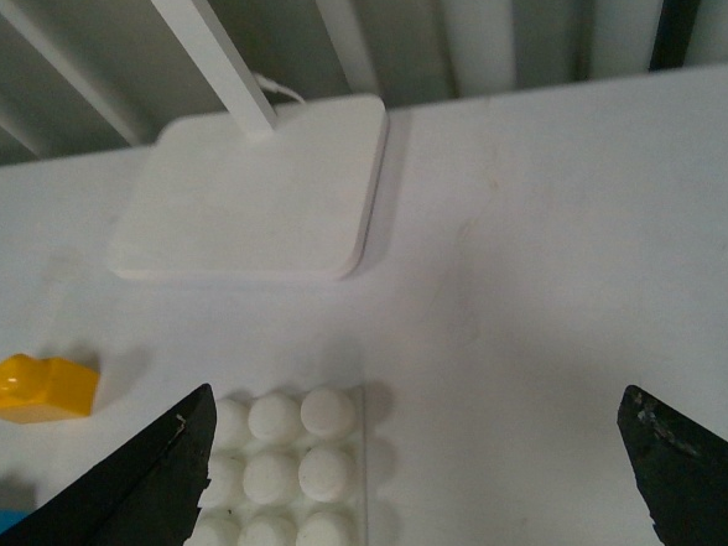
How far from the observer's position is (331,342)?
0.316m

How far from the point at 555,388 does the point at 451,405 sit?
0.056m

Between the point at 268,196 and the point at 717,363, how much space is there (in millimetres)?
304

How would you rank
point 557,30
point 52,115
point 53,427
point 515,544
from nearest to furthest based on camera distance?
1. point 515,544
2. point 53,427
3. point 557,30
4. point 52,115

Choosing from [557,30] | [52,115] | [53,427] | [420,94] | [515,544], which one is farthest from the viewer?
[52,115]

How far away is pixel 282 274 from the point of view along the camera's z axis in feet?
1.113

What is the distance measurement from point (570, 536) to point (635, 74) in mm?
335

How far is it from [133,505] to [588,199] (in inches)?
12.15

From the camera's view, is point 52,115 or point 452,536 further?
point 52,115

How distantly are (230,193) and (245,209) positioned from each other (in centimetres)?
2.6

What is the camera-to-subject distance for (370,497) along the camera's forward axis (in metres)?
0.259

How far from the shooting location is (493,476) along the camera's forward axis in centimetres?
24.7

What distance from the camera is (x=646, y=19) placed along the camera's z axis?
342 mm

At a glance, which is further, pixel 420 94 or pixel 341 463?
pixel 420 94

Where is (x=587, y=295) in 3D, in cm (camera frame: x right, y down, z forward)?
(12.8, 1.3, 28.0)

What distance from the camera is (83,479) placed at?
70 mm

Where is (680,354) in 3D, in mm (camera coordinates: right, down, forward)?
(162, 42, 248)

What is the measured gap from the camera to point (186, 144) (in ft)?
1.478

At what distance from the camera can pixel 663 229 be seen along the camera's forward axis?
0.935 feet

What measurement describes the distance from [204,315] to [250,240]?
64mm

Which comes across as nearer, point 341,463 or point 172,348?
point 341,463

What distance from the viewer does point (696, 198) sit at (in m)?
0.288

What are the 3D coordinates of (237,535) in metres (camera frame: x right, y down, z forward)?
(-0.067, 0.138, 0.254)
